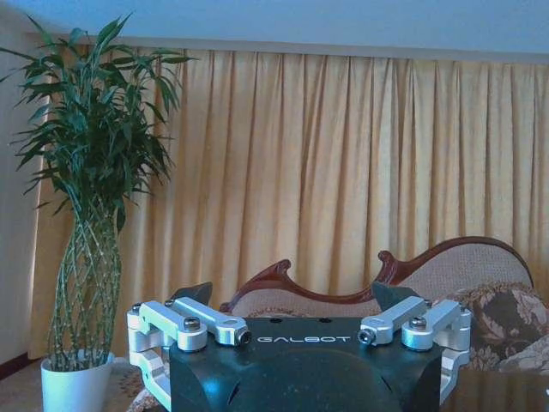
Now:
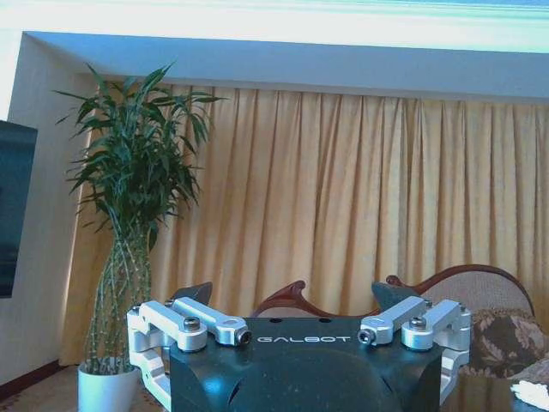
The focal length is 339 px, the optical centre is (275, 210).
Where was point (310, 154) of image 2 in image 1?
[294, 123]
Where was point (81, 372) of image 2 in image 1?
[43, 370]
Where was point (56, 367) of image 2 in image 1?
[25, 361]
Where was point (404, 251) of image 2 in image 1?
[396, 225]
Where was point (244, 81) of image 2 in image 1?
[219, 42]
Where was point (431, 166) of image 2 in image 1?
[423, 132]
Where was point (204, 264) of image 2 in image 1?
[182, 245]
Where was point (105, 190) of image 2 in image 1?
[59, 165]
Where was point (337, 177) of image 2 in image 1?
[323, 146]
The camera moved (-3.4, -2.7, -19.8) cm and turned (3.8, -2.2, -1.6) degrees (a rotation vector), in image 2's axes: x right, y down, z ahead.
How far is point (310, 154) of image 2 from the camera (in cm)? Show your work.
In image 1: (294, 123)
Lens distortion: small
Corrected for the turn = (294, 123) rotated by (-3.8, 2.2, 1.6) degrees = (309, 147)
Shift in y = 147 - 154 = -7 px, too small to triangulate
Estimated depth ~ 268.7 cm
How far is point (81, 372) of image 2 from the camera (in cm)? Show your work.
In image 1: (43, 370)
Lens distortion: small
Corrected for the turn = (43, 370) rotated by (-3.8, 2.2, 1.6) degrees = (50, 387)
Shift in x = 50 - 81 = -31 px
Pixels from centre = 50 - 275 = -225 px
Depth = (focal length * move right - pixels from centre * move ahead) / shift = (339 * (-3.4) - (-225) * (-19.8)) / (-31) = (-1152.6 - 4455) / (-31) = -5607.6 / (-31) = 180.9 cm
